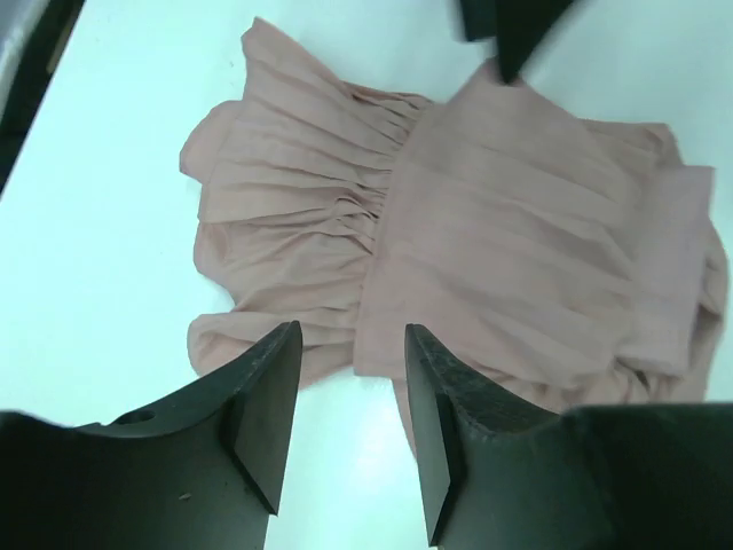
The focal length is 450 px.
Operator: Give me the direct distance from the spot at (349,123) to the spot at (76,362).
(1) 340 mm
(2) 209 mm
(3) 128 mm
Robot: 1
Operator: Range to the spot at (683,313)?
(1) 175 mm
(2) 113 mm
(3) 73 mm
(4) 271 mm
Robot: 4
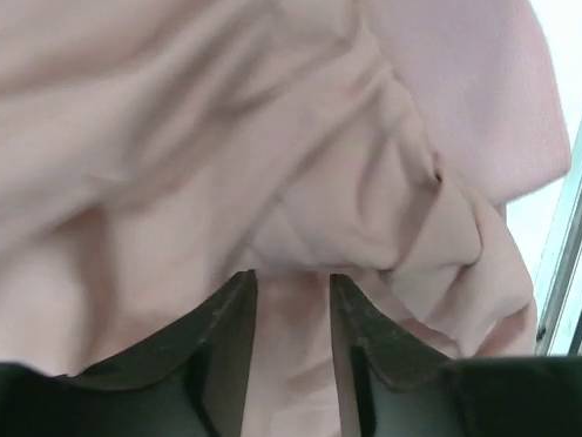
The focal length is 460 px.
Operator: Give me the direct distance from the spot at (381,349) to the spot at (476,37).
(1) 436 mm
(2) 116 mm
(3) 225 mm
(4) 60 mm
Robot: 2
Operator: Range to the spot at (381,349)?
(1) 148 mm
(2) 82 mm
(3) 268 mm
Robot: 2
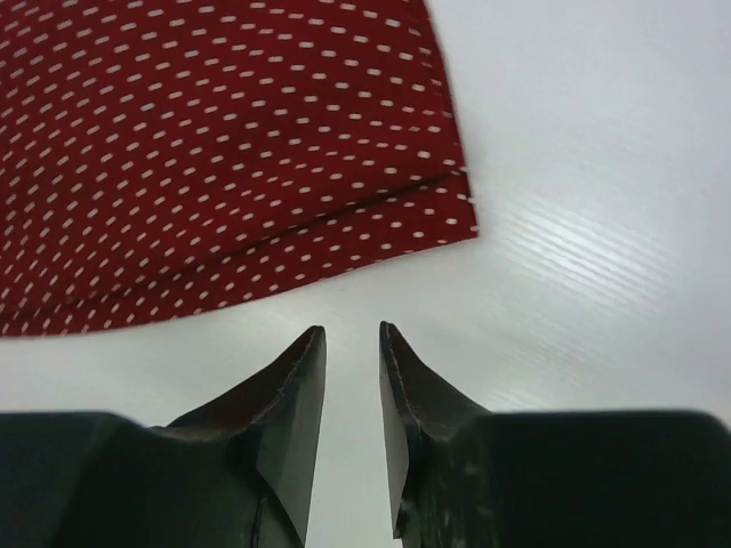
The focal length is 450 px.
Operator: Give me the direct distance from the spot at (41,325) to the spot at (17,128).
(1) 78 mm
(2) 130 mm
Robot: 2
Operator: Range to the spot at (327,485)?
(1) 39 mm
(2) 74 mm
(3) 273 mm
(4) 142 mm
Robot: 3
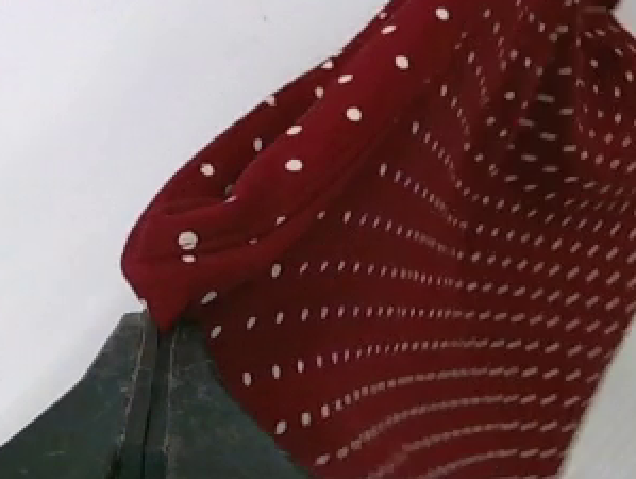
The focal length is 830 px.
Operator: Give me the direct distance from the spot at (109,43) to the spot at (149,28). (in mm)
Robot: 30 mm.
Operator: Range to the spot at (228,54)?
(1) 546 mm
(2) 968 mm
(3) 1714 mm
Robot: 1
